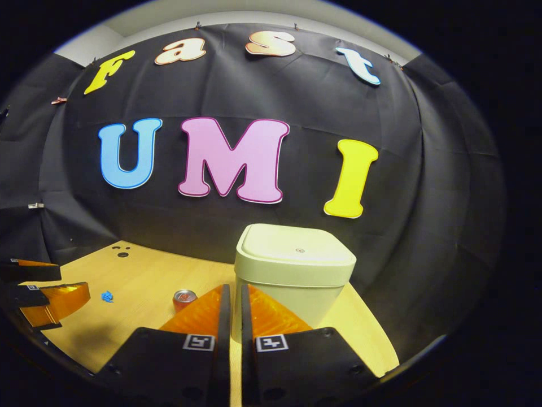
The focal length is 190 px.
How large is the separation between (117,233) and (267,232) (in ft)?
2.72

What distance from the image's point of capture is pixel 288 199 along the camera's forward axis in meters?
0.60

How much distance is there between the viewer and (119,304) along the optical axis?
0.30 m

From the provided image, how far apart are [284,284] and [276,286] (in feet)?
0.04

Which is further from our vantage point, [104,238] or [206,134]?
[104,238]

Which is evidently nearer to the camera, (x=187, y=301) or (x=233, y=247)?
(x=187, y=301)

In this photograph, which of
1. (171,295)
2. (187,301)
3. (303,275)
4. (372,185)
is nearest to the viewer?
(303,275)

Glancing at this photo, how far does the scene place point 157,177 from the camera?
54.6 cm

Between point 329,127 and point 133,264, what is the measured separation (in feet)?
3.04

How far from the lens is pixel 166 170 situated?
0.54m

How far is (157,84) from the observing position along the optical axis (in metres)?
0.43

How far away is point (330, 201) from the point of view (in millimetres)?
601

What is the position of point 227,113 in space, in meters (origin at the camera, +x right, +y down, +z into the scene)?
(-0.125, -0.328, 0.505)

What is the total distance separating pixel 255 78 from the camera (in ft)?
1.57

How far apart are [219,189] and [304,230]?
0.32m

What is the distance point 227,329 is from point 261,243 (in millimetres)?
218

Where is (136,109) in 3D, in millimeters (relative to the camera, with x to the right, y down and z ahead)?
(-461, -404, 444)

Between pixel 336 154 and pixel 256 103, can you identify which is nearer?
pixel 256 103

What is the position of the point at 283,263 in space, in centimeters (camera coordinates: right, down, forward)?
(1.9, 9.0, 23.2)

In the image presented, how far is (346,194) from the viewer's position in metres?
0.59

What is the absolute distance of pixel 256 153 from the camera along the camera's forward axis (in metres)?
0.54

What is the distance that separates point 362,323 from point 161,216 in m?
0.80

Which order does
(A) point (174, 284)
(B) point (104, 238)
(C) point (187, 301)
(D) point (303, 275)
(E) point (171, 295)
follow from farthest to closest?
(B) point (104, 238), (A) point (174, 284), (E) point (171, 295), (C) point (187, 301), (D) point (303, 275)
